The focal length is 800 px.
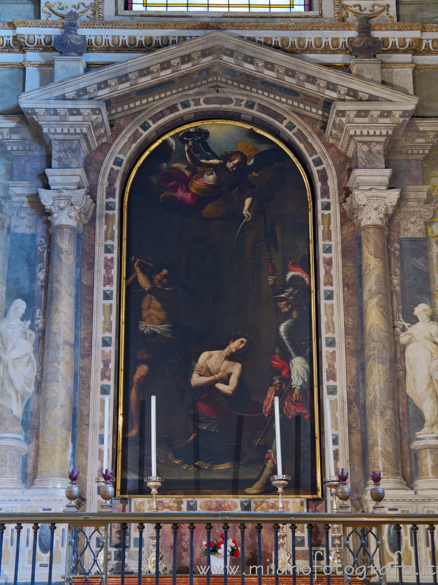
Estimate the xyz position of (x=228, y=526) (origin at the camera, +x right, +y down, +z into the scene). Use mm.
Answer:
(71, 1809, 6164)

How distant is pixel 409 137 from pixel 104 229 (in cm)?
435

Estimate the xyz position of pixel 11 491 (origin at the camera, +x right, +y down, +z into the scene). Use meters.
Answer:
(-2.38, 2.29, 9.16)

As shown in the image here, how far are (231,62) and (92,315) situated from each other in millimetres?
3924

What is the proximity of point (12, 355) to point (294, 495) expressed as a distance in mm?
3871

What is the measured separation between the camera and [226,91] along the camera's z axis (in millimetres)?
11375

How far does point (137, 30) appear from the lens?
11172 millimetres

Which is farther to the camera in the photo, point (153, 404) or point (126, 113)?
point (126, 113)

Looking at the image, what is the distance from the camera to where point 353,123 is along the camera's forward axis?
10.4 m

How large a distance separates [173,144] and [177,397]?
3.65 metres

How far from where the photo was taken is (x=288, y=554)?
8.98 metres

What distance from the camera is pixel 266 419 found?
32.8 ft

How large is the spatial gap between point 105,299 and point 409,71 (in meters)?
5.26

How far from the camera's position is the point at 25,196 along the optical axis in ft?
34.9

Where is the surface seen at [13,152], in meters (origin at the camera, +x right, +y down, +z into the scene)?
(-2.81, -1.91, 10.88)

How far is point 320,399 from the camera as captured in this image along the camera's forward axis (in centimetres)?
1009

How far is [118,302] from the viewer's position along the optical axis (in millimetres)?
10461

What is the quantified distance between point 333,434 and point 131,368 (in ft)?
8.79

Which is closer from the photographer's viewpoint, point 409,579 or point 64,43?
point 409,579

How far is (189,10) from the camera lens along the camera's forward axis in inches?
469
